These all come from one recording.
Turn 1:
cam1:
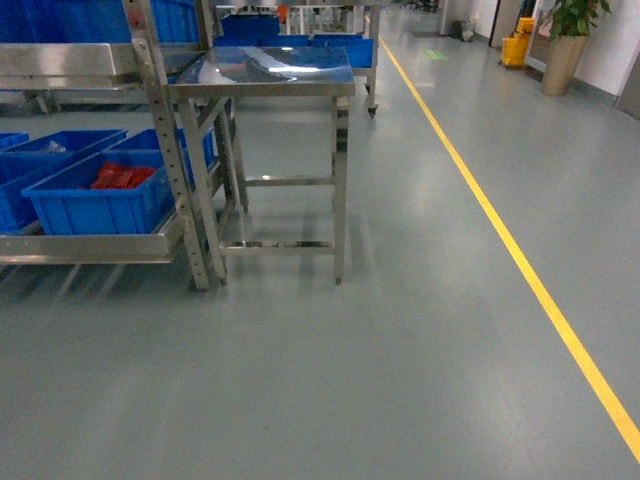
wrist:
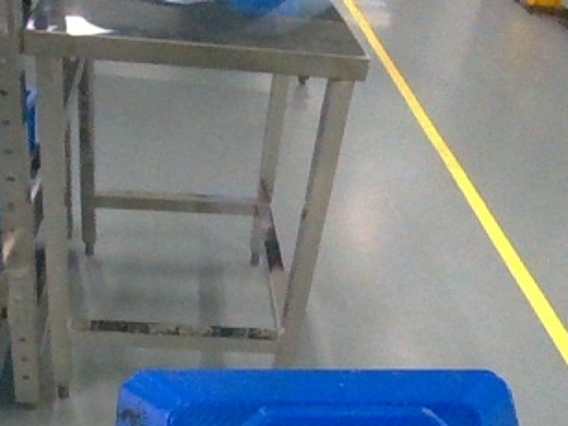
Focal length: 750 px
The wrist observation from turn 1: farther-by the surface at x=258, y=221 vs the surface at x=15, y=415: 0.61 meters
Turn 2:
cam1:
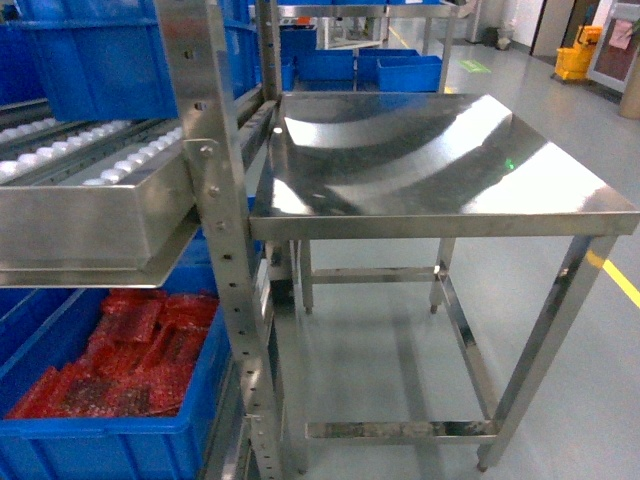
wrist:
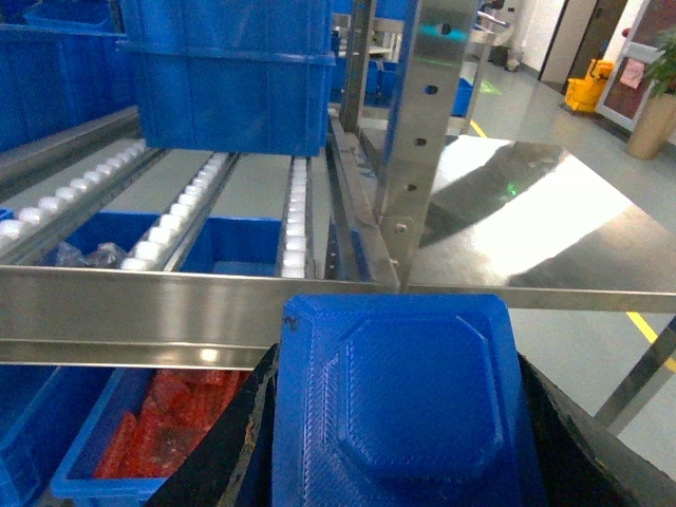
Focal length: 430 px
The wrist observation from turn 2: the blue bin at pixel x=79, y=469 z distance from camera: 0.61 meters
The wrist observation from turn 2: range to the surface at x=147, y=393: 0.86 meters
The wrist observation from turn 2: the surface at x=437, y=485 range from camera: 0.07 meters
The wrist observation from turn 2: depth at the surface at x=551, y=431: 0.07 meters
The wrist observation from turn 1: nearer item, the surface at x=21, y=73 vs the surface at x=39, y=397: The surface at x=21, y=73
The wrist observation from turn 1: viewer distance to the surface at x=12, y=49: 1.13 meters
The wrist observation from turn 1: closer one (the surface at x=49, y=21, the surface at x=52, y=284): The surface at x=49, y=21
